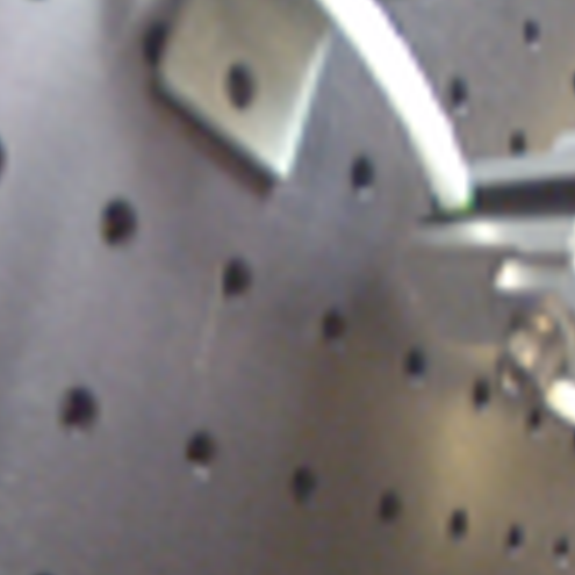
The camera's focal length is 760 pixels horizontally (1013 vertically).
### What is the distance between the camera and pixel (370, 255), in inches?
Somewhere near 6.4 in.

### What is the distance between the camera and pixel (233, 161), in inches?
Somewhere near 5.6 in.

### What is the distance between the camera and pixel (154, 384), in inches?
Somewhere near 5.3 in.

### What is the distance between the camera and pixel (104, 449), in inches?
Somewhere near 5.0 in.

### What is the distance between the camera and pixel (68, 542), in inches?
Somewhere near 4.9 in.

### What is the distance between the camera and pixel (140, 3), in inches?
Somewhere near 5.1 in.

